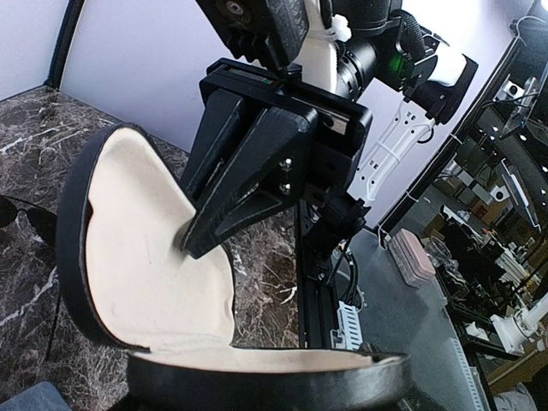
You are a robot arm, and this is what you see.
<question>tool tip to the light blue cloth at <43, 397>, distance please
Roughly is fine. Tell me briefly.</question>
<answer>Estimated at 22 centimetres.</answer>
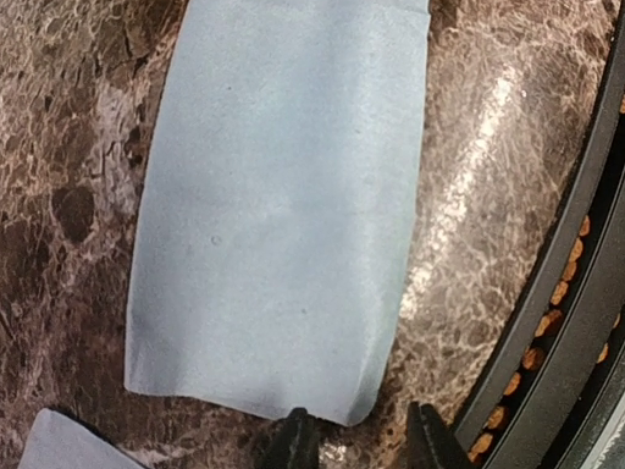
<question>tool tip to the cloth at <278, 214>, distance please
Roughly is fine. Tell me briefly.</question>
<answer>Estimated at 6 centimetres.</answer>
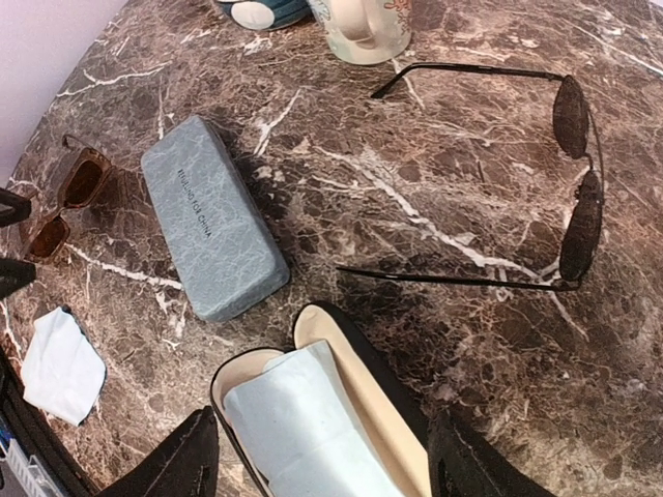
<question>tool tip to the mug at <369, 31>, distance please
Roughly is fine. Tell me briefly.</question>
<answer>Estimated at 21 centimetres.</answer>
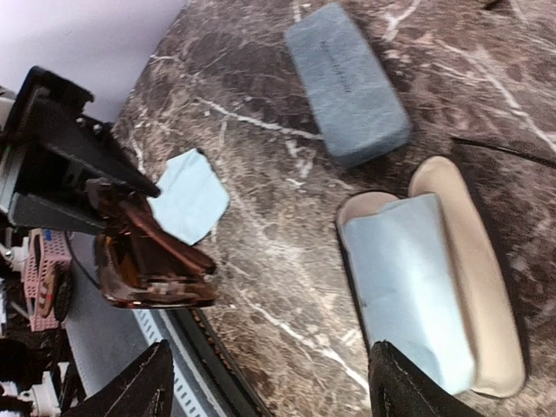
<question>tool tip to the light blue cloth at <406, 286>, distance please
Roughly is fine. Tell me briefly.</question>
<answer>Estimated at 13 centimetres.</answer>
